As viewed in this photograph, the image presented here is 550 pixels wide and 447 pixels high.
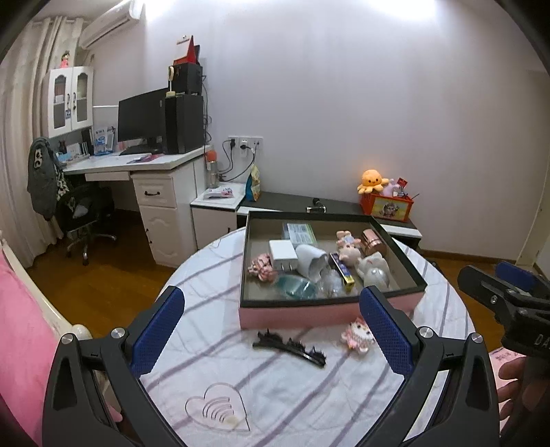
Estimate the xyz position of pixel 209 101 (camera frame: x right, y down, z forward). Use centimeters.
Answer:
(-42.0, -87.1, 125.7)

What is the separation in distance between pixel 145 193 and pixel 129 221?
3.416 ft

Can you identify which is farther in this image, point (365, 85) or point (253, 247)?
point (365, 85)

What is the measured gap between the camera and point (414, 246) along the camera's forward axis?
113.4cm

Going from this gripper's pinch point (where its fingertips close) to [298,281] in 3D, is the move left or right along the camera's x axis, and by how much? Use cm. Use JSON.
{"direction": "right", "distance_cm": 3.7}

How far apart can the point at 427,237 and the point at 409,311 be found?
1638mm

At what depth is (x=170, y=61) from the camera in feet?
3.647

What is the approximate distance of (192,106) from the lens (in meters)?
1.095

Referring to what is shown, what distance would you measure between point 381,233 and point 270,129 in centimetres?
114.4

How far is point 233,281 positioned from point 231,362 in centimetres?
14.3

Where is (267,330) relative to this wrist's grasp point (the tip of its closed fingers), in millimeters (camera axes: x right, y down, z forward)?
(-3, 98, 116)

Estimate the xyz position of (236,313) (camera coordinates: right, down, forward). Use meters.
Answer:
(-0.047, 0.123, 0.277)

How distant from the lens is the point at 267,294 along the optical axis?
1.019ft

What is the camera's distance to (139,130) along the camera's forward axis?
4.110ft

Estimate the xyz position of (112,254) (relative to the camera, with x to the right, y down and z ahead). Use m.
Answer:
(-1.282, 0.232, 1.372)

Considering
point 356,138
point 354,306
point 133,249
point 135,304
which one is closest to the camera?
point 354,306

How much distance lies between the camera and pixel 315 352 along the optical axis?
222 millimetres

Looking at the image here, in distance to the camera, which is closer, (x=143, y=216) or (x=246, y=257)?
(x=246, y=257)

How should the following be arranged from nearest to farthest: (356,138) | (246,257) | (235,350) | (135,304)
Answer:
(235,350), (246,257), (135,304), (356,138)

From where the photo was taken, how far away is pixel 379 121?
1.147 metres

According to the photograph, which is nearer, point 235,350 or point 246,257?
point 235,350

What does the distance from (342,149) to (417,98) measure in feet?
2.337

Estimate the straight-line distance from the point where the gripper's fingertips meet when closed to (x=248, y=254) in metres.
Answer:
0.243

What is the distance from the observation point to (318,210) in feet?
4.048

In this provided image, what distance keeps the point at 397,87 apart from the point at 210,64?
1.283m

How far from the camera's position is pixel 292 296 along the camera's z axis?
254 millimetres

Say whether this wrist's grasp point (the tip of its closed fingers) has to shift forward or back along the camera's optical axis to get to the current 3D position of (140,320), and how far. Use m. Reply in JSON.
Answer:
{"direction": "back", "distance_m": 0.060}
